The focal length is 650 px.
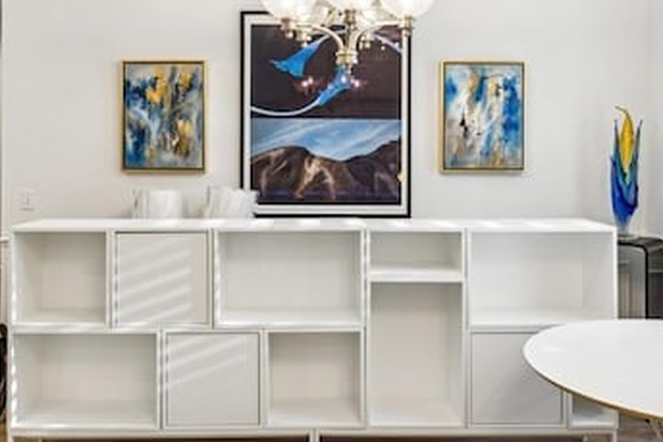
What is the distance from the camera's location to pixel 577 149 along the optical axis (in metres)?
4.03

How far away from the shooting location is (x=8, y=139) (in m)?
3.95

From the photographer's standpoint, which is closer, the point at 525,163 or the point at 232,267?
the point at 232,267

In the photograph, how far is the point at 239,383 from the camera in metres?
2.94

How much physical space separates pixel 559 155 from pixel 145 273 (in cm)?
258

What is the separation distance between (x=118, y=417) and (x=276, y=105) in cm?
194

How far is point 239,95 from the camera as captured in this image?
155 inches

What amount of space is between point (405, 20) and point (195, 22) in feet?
6.42

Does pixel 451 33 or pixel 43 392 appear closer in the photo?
pixel 43 392

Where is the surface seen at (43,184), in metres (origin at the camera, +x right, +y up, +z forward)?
(-1.78, 0.23, 3.99)

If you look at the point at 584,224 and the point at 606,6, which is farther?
the point at 606,6

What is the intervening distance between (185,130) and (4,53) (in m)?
1.23

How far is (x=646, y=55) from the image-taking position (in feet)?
13.0

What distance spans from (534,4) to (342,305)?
2.26m

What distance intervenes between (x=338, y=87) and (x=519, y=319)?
172cm

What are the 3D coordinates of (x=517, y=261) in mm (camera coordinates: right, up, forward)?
(901, -189, 3217)

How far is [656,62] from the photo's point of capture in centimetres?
388

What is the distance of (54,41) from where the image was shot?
12.8 feet

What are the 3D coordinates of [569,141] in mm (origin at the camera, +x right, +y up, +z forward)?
(1469, 494, 4030)

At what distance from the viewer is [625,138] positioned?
3.76 metres

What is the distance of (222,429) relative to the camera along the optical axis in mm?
2968
